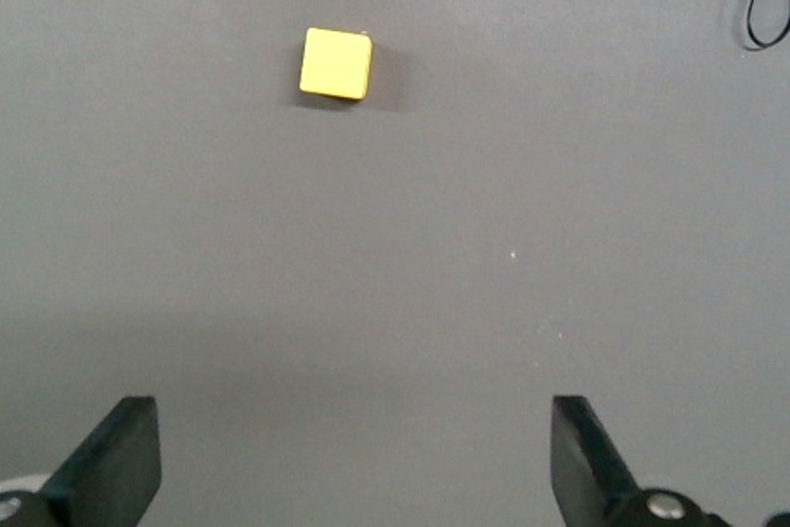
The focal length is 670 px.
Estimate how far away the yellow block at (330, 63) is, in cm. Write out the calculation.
Actual size: about 5.2 cm
Opposite edges: (304, 60), (370, 68)
Apparent size = sqrt((370 - 304)^2 + (68 - 60)^2) = 66 px
Depth = focal length * actual size / apparent size = 670 * 5.2 / 66 = 52.8 cm
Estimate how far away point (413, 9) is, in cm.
57.9
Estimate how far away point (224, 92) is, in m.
0.588
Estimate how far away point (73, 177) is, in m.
0.598
